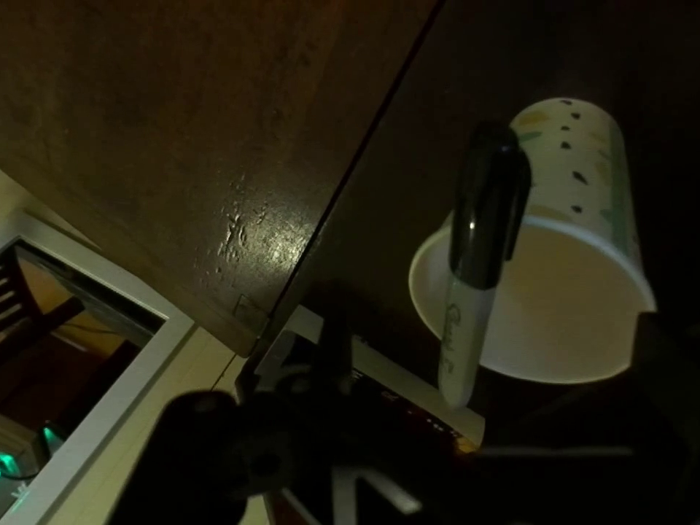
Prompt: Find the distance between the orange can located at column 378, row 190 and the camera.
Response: I don't see an orange can.

Prompt: Depth to the marker, please.
Response: Close to 18.5 cm.

Prompt: Where in the image can you see the paper cup?
Response: column 574, row 168

